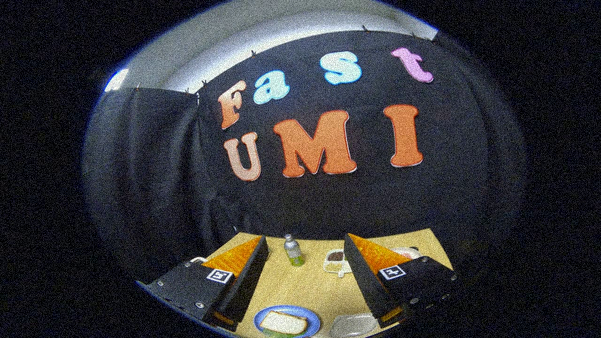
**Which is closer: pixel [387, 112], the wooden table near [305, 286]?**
That would be the wooden table near [305, 286].

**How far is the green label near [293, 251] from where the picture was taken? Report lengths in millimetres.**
Approximately 510 mm.

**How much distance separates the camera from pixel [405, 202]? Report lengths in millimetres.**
Approximately 597 mm.

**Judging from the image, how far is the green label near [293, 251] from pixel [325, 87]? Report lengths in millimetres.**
786 mm or so.

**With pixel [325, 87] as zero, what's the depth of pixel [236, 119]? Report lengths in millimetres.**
266 mm more distance.

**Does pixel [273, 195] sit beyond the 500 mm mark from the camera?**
yes

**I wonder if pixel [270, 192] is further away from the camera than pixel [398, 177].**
yes

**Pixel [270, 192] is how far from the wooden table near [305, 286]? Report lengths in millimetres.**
They're about 617 mm apart.

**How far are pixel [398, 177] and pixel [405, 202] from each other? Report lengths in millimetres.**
Just about 148 mm.

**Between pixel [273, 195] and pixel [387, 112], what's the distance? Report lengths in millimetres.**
Close to 761 mm.

